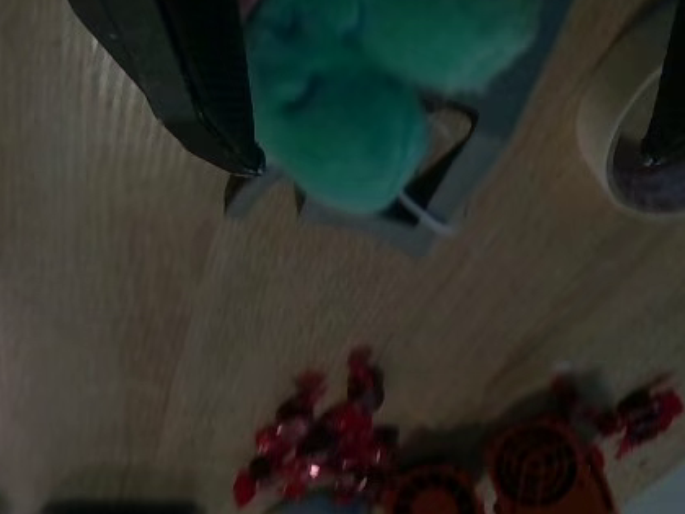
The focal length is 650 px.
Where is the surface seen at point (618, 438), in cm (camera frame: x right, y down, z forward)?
(19.9, 13.1, 44.9)

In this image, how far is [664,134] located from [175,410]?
0.268 m

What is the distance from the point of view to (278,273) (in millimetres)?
256

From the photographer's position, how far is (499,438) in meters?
0.395

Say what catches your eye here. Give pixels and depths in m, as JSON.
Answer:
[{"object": "teal fluffy key fob", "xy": [385, 20], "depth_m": 0.104}]

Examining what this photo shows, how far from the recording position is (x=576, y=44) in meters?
0.201

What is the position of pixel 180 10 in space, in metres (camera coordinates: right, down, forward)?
(-0.018, -0.027, 0.071)

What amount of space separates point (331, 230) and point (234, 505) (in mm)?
234

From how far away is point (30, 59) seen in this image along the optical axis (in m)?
0.175

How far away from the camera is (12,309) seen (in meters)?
0.244

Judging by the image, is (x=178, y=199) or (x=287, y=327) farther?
(x=287, y=327)

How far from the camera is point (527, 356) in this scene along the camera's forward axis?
0.343 m

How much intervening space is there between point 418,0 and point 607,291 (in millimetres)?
251

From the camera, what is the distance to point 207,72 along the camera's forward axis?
8.1cm

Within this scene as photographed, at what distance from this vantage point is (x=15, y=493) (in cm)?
34.2

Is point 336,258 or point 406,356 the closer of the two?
point 336,258

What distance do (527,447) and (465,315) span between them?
0.440 ft

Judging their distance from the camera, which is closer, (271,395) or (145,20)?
(145,20)
